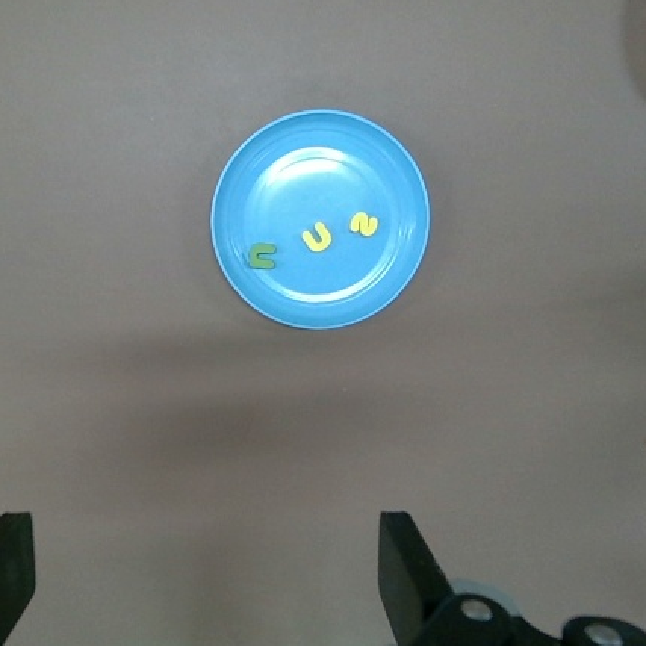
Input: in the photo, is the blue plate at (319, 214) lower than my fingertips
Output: no
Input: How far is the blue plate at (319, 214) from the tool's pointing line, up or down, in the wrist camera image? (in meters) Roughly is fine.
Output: 0.11 up
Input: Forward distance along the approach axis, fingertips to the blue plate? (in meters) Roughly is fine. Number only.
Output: 0.39
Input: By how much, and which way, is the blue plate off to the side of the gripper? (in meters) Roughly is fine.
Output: 0.08 to the right
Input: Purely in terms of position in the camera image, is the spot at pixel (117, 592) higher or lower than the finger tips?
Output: lower
